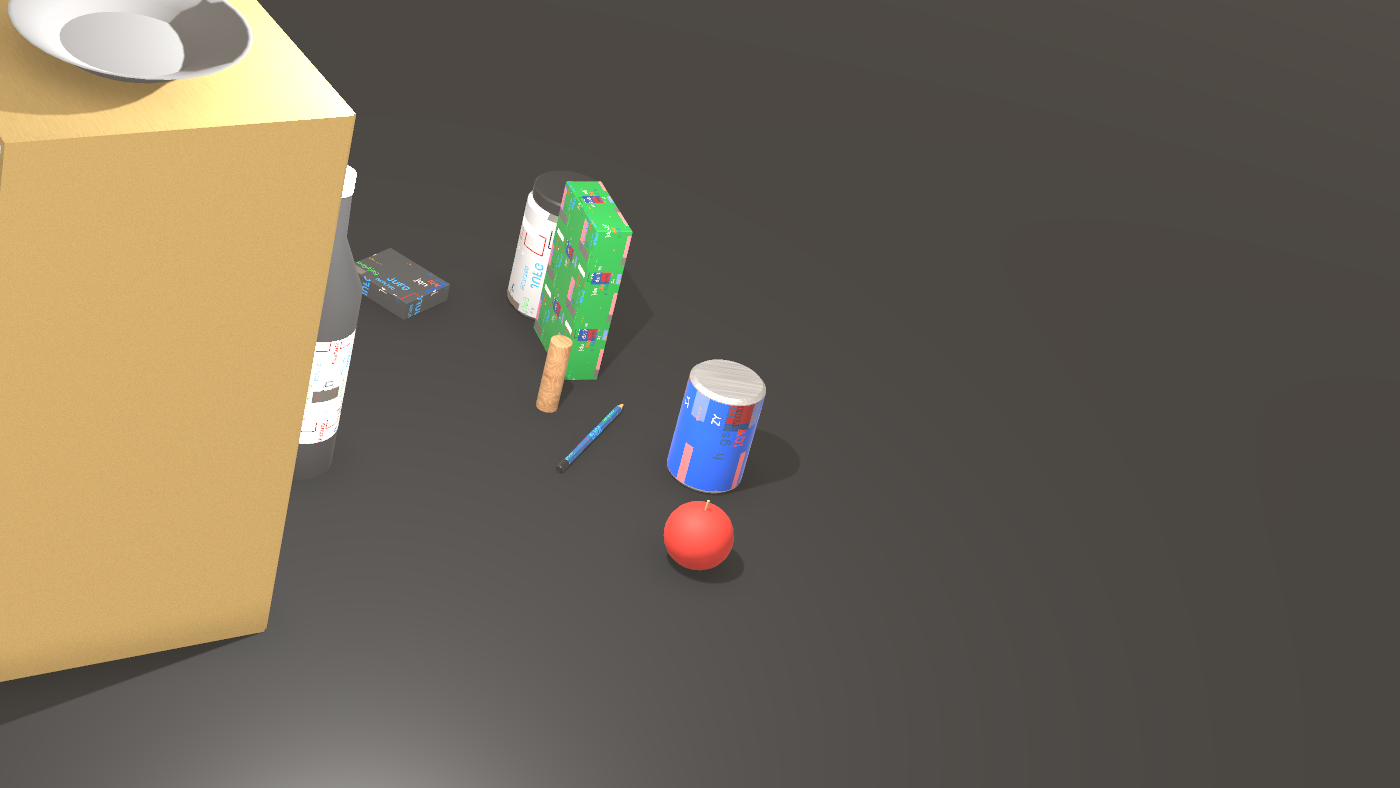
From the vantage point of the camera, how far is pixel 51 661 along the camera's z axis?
84.27 inches

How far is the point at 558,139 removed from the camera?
309.6cm

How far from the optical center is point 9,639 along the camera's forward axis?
2.104 meters

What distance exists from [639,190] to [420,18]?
429 millimetres

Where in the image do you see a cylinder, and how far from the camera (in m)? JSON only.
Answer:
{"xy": [554, 373], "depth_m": 2.593}

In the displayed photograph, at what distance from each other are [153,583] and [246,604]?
96 mm

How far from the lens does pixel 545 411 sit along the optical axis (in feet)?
8.586

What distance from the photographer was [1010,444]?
9.058 ft

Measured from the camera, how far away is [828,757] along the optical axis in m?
2.276

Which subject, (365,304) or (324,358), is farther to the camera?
(365,304)

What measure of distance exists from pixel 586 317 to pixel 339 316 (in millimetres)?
352

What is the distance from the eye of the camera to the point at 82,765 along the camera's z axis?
2066 millimetres

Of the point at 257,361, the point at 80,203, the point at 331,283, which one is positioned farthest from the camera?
the point at 331,283

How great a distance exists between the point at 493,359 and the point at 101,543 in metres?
0.653

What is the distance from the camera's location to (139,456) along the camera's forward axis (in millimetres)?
2066

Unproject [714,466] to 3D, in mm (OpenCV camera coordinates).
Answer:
(14, 69, 2543)

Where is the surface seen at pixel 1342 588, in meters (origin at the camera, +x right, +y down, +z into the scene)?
(0.640, 0.194, 2.674)

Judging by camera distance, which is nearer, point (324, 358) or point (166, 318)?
point (166, 318)

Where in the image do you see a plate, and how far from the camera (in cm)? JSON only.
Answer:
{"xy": [136, 36], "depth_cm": 200.7}
